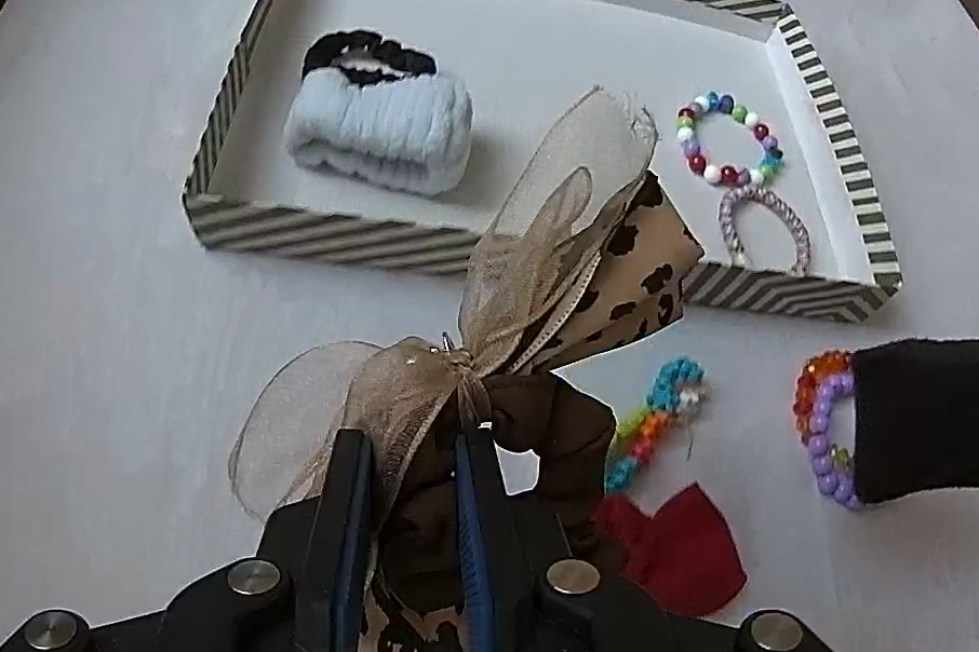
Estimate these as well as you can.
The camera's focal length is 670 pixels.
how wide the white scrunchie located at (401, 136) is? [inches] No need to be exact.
That'd be about 2 inches.
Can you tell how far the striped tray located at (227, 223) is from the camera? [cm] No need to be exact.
It's about 26 centimetres away.
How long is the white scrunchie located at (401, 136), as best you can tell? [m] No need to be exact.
close to 0.08 metres
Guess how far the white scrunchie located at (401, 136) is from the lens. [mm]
Around 270 millimetres.
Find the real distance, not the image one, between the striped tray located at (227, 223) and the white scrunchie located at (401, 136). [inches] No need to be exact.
Looks like 3 inches.
